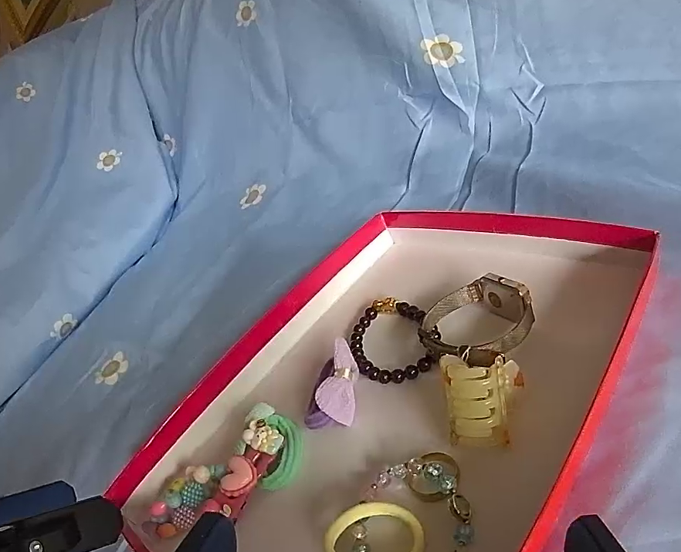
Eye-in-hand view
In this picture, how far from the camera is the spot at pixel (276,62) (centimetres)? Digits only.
63.3
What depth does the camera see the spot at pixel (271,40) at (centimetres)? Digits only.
62.6
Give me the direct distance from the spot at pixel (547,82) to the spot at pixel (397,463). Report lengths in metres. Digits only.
0.426
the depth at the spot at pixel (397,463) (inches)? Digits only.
7.9
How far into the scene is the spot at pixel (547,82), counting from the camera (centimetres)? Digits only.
44.2
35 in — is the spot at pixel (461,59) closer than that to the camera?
yes
